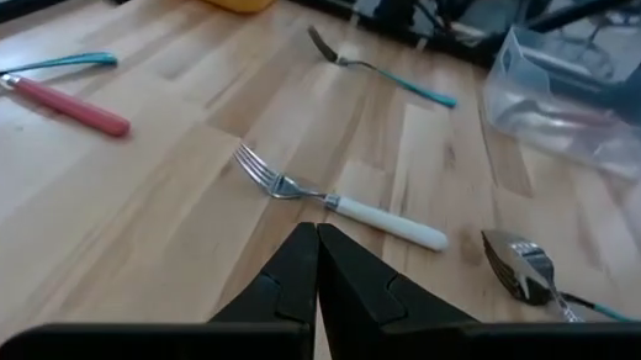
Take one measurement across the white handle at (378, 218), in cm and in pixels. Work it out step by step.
Real size ≈ 9.3 cm
Edges: (326, 200), (448, 244)
Size in the image = √((448 − 326)² + (244 − 200)²) = 130 px
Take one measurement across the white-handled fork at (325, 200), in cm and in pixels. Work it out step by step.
Real size ≈ 16.4 cm
Edges: (238, 162), (439, 250)
Size in the image = √((439 − 238)² + (250 − 162)²) = 219 px
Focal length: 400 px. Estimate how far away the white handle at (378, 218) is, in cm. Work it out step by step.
Distance = focal length × real size ÷ size in the image = 400 × 9.3 ÷ 130 = 28.6 cm
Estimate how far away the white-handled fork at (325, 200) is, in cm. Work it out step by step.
Distance = focal length × real size ÷ size in the image = 400 × 16.4 ÷ 219 = 30.0 cm
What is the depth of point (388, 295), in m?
0.066
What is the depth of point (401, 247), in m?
0.287
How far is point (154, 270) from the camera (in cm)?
23.0
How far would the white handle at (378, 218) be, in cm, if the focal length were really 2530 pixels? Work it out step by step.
Distance = focal length × real size ÷ size in the image = 2530 × 9.3 ÷ 130 = 181.0 cm
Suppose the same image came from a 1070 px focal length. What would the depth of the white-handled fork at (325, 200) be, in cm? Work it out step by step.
Distance = focal length × real size ÷ size in the image = 1070 × 16.4 ÷ 219 = 80.1 cm
